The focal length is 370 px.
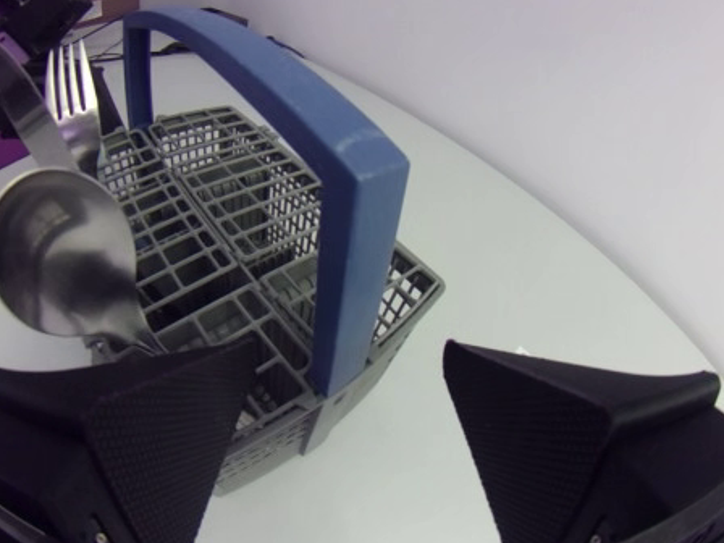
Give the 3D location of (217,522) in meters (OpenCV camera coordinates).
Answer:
(-0.087, 0.156, 0.174)

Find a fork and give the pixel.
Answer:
[70,88]

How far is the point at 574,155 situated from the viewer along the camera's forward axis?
43.7 cm

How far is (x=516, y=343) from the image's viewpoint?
0.314 metres

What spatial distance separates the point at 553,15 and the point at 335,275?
50.3 cm

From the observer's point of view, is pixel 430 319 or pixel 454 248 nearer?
pixel 430 319

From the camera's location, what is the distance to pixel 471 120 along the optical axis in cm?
52.9

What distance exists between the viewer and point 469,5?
42.5 centimetres

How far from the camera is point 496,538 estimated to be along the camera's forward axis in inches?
7.70

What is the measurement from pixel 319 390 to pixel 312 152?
0.087 meters

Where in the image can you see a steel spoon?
[54,257]

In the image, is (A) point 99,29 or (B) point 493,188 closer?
(B) point 493,188

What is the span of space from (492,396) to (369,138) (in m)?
0.066

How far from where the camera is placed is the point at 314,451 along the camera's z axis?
0.221 meters

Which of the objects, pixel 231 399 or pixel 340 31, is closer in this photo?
pixel 231 399

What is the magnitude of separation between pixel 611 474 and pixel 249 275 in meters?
0.151

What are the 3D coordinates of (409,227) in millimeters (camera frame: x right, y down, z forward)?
(51, -47, 389)

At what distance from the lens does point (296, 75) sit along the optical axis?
8.0 cm

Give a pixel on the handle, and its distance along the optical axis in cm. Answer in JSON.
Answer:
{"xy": [320, 144], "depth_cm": 7.0}

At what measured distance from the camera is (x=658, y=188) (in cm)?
36.2
